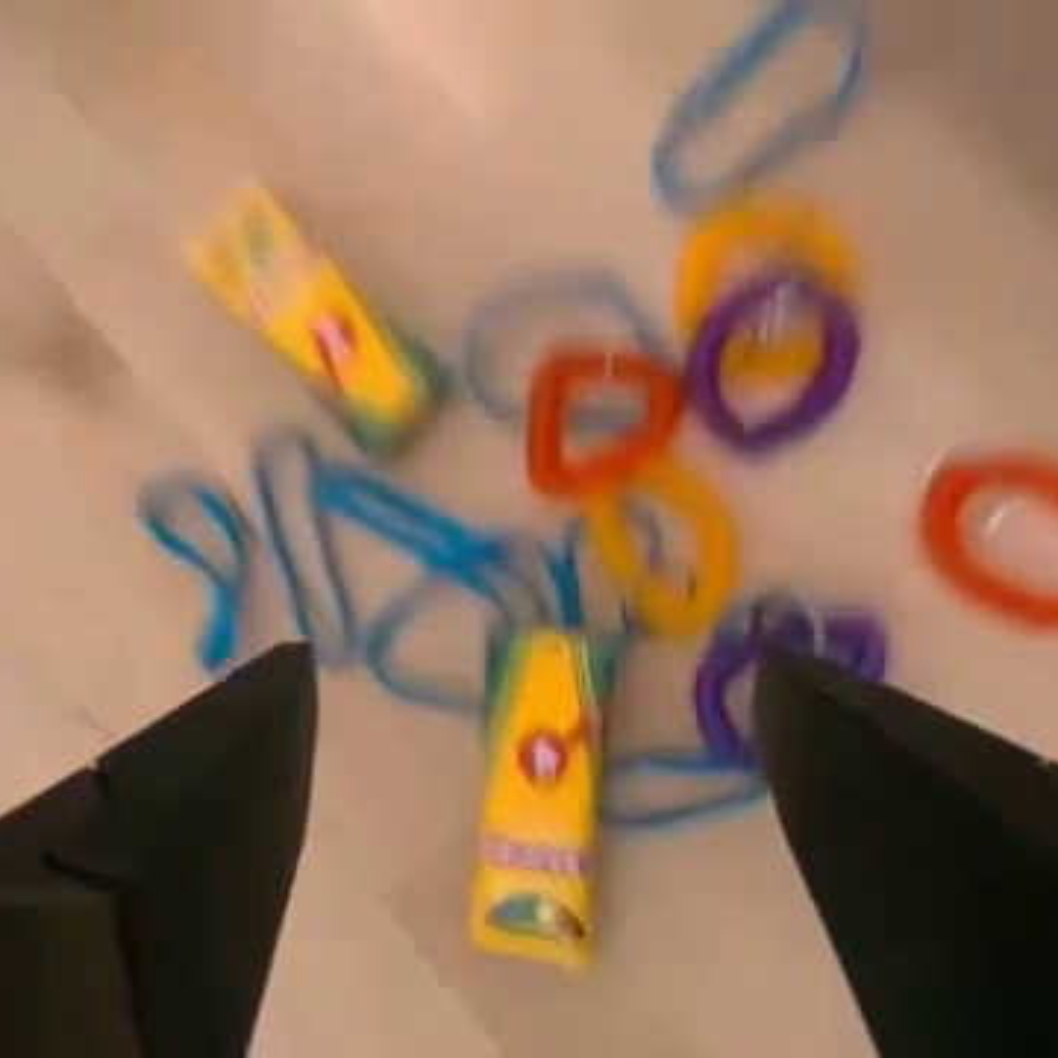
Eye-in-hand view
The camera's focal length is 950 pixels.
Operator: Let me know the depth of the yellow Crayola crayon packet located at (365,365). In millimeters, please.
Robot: 303mm
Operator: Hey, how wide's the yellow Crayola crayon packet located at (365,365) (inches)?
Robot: 1.2in
